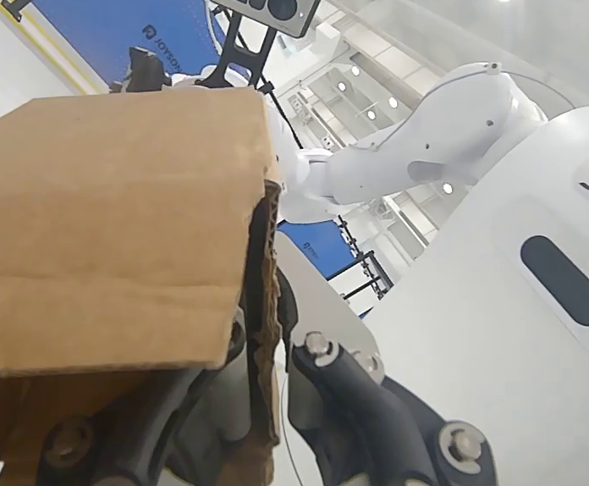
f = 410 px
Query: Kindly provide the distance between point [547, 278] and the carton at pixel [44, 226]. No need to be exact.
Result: 30cm
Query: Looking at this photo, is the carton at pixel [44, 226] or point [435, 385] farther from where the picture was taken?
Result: point [435, 385]
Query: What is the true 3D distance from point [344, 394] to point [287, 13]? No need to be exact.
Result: 24cm
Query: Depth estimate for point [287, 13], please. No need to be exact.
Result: 25cm
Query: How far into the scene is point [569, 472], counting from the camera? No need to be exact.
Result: 26cm
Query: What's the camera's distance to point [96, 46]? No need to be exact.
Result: 256cm
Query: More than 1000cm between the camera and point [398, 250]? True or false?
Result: false
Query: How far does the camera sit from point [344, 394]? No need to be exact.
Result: 8cm
